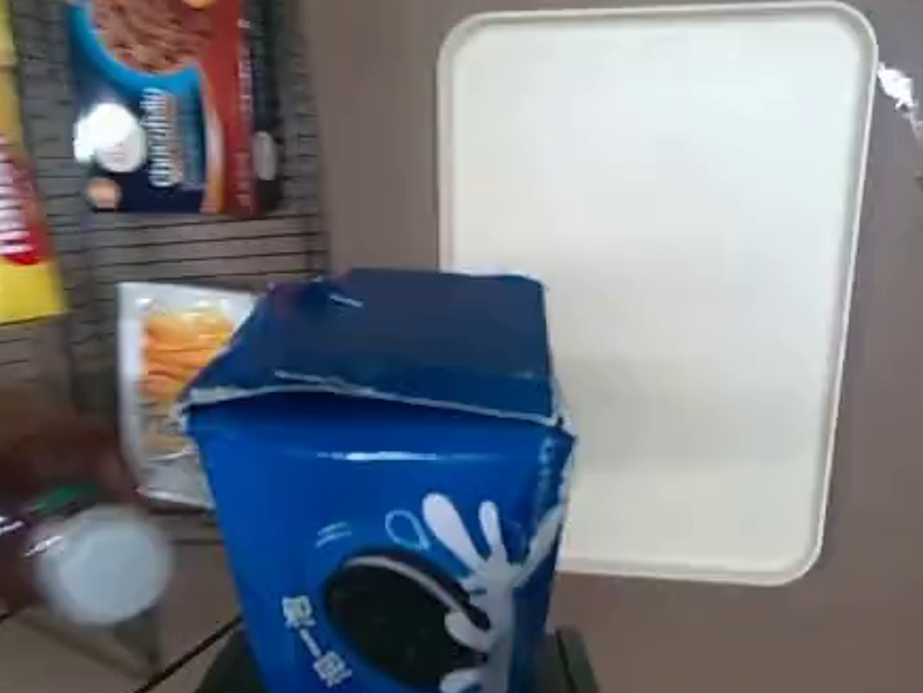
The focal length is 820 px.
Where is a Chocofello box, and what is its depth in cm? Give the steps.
Pixel: (168, 24)
Edges: (75, 86), (274, 78)
Apparent size = √((274 - 75)² + (86 - 78)²) = 199 px
Physical size ≈ 12.4 cm
Depth = focal length · physical size / apparent size = 820 · 12.4 / 199 = 51.1 cm
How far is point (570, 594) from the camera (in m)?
0.613
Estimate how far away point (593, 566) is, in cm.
60.3
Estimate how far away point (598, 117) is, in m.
0.522
